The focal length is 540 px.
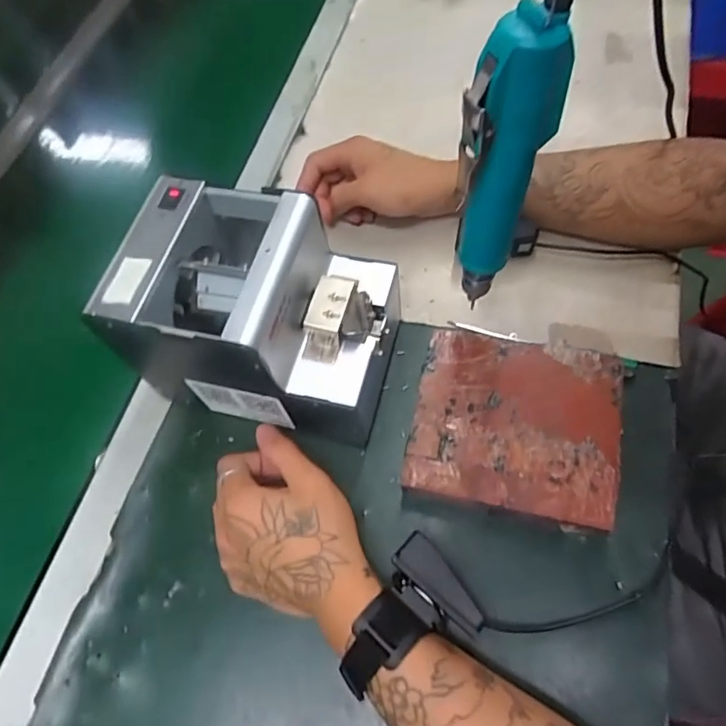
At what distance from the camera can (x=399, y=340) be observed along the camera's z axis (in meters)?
0.472

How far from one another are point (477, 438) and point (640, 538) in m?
0.133

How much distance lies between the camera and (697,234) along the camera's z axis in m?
0.449

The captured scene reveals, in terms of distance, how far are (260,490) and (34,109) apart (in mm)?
622

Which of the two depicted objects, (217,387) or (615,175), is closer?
(217,387)

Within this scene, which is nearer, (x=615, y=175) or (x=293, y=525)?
(x=293, y=525)

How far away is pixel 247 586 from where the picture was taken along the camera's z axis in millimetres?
367

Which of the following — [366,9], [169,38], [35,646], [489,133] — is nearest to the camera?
[489,133]

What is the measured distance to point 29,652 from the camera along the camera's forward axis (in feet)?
1.256

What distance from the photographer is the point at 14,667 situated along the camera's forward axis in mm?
380

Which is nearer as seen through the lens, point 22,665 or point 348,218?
point 22,665

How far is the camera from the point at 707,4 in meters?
0.835

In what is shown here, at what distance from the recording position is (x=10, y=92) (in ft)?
2.958

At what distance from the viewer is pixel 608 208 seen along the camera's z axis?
0.450m

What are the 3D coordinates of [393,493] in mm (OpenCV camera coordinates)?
(24, 100, 415)

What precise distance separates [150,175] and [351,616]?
1.511m

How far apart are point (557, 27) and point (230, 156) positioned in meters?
1.661

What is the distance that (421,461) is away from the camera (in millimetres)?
384

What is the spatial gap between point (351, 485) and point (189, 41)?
1.271m

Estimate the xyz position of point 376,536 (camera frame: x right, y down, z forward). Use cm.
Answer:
(1.0, 12.7, 39.7)

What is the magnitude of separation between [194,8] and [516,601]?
1.347 metres

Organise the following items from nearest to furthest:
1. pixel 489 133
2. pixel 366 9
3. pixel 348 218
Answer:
1. pixel 489 133
2. pixel 348 218
3. pixel 366 9

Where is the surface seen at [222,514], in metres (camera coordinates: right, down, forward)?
(-0.093, 0.101, 0.361)
